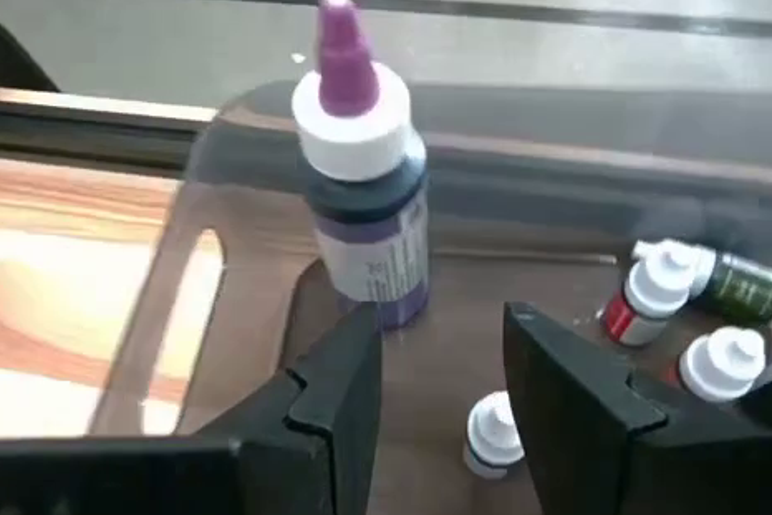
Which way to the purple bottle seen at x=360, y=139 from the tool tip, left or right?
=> left
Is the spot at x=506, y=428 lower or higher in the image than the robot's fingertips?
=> lower
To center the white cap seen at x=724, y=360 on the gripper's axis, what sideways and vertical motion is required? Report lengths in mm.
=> right: 81 millimeters, down: 30 millimeters
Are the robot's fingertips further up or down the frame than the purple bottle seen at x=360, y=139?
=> down
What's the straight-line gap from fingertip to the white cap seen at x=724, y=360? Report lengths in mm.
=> approximately 91 millimeters
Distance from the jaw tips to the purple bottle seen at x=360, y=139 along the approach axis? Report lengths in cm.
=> approximately 2.3 centimeters
